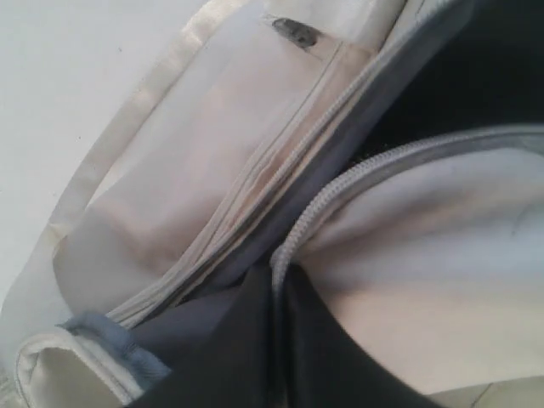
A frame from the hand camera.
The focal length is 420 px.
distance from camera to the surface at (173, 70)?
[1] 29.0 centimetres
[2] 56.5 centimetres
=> 1
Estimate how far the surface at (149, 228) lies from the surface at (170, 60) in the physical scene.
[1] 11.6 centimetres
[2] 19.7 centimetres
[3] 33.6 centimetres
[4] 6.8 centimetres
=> 1
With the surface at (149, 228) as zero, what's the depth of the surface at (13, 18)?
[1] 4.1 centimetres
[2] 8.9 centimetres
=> 1
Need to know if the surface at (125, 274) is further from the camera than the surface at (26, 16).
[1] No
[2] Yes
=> 1
